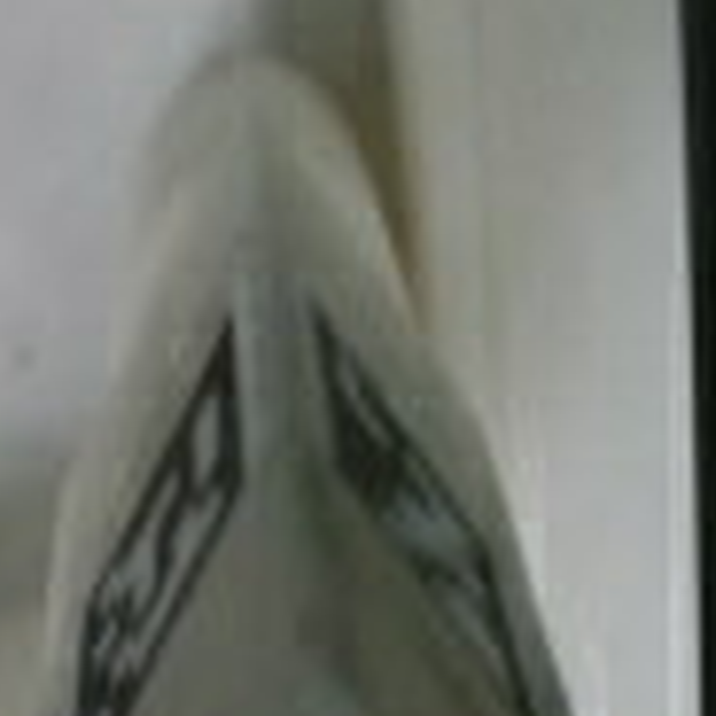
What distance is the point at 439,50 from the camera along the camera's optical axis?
0.428 ft

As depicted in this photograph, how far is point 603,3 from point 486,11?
0.01 metres

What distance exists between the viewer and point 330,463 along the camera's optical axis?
81 millimetres

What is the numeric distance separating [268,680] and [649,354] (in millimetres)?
83

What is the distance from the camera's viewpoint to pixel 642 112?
134mm

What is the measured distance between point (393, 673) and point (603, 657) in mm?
80

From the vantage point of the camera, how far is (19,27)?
0.488 ft

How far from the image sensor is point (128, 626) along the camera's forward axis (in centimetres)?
9.1

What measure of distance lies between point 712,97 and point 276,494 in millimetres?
103

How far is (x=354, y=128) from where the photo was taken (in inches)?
6.16

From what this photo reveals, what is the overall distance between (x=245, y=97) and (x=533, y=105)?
0.118 ft

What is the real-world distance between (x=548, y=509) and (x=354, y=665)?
3.11 inches

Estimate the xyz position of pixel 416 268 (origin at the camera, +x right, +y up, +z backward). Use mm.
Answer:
(7, 6, -143)

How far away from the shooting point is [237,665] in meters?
0.07

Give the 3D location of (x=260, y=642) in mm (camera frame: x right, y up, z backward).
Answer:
(-5, -9, -68)

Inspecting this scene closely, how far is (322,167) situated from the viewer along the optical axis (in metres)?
0.14

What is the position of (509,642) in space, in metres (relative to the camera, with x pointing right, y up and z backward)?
(0.012, -0.012, -0.096)

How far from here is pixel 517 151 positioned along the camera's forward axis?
133 millimetres

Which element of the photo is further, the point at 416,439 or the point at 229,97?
the point at 229,97
